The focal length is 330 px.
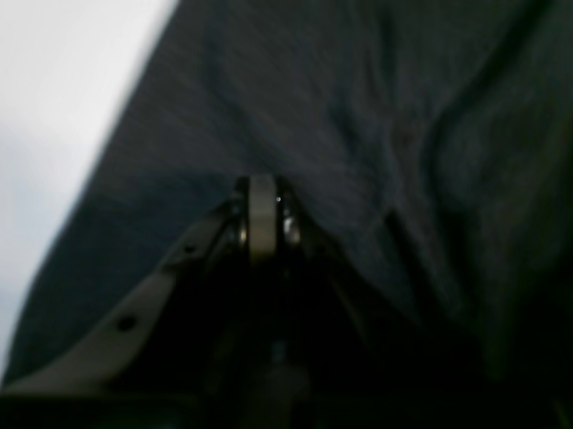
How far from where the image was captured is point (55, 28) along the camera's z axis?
0.14m

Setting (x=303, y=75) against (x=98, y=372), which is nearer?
(x=98, y=372)

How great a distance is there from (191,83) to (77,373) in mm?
129

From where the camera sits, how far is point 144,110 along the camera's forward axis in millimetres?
144

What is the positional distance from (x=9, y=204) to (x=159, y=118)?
0.302 ft

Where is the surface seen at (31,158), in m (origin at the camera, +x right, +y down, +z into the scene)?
(-0.125, -0.028, 0.149)

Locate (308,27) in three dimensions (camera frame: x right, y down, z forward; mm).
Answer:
(10, -86, 150)

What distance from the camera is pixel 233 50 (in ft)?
0.49

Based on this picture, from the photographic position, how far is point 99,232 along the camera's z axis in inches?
5.97

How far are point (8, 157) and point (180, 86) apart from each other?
0.313ft

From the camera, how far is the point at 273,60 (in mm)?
151

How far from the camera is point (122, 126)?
0.14 m

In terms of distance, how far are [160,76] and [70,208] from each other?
0.254ft

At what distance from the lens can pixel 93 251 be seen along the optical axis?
6.01 inches

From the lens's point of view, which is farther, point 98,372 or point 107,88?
point 107,88

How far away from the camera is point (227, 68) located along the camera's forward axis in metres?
0.15

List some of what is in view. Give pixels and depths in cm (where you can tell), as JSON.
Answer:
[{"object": "t-shirt", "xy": [348, 118]}, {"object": "bare table", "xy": [19, 118], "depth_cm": 14.7}]
